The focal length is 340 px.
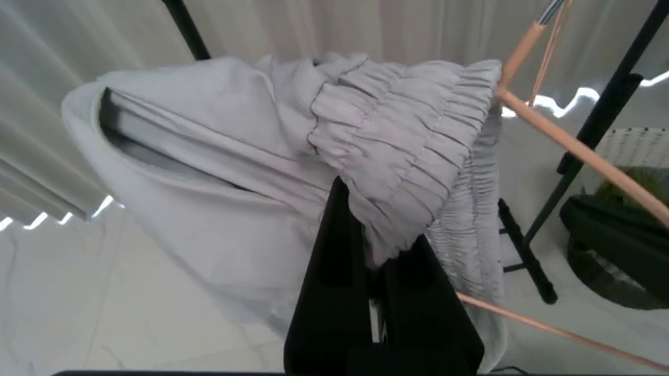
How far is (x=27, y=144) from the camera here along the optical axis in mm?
1355

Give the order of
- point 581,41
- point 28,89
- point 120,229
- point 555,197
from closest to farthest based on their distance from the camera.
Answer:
1. point 555,197
2. point 28,89
3. point 581,41
4. point 120,229

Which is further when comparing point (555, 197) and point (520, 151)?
point (520, 151)

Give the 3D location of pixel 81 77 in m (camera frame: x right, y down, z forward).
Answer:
(-0.876, -0.386, 1.164)

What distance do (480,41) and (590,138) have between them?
26.95 inches

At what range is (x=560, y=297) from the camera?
112.2cm

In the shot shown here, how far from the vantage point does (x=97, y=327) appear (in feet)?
4.487

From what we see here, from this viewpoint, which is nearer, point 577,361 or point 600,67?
point 577,361

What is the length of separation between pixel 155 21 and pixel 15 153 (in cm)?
88.0

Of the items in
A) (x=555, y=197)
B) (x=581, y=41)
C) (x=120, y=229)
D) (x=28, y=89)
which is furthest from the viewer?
(x=120, y=229)

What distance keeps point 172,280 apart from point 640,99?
222.6cm

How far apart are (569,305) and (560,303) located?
0.078 ft

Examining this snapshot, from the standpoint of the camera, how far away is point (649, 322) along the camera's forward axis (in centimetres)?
104.1

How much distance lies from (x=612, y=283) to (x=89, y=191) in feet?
6.997

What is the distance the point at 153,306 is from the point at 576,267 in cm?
158.6

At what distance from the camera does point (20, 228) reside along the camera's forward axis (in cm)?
172.9

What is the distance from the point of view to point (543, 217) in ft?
3.374

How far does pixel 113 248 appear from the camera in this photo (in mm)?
1565

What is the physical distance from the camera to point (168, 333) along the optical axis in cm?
130.5

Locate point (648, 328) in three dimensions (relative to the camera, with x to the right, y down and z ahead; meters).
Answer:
(0.962, 0.427, 1.033)

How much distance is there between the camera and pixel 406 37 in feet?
4.101

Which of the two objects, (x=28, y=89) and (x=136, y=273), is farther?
(x=136, y=273)

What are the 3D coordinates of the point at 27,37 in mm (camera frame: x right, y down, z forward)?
(-939, -467, 1032)
